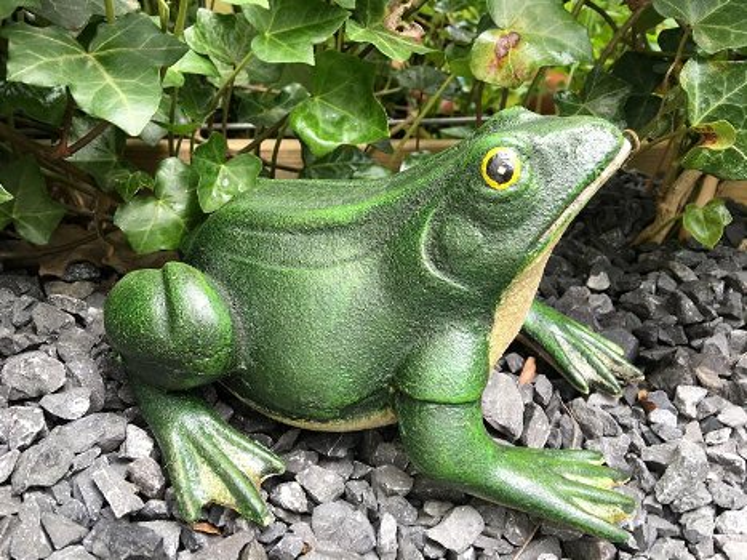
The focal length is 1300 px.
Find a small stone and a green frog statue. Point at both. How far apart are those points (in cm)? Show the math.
Small stone: pixel (95, 432), depth ≈ 60.8 cm
Green frog statue: pixel (379, 320), depth ≈ 57.8 cm
Difference in the image plane ≈ 14.3 cm
Depth difference = 60.8 - 57.8 = 3.0 cm
Distance = √(difference in the image plane² + depth difference²) = √(14.3² + 3.0²) = 14.6 cm
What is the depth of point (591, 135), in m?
0.557
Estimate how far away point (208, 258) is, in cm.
61.6
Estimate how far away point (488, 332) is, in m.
0.581
